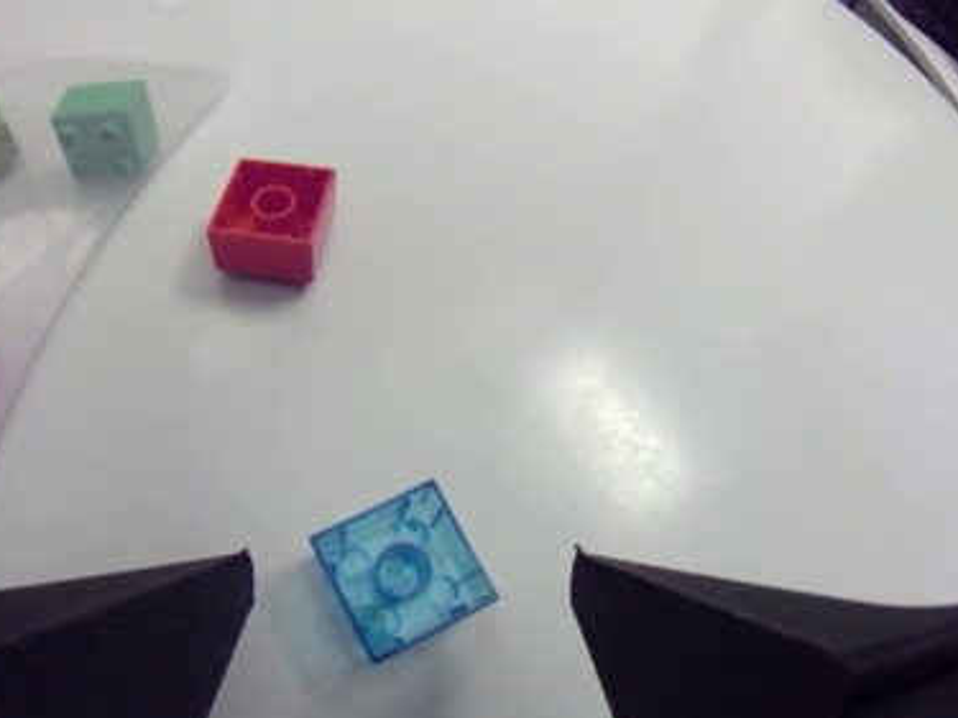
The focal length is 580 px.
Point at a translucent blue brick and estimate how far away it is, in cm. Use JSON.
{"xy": [397, 558], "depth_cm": 12.5}
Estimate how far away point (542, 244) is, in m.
0.19
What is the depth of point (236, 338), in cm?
16.5
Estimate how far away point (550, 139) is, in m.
0.21
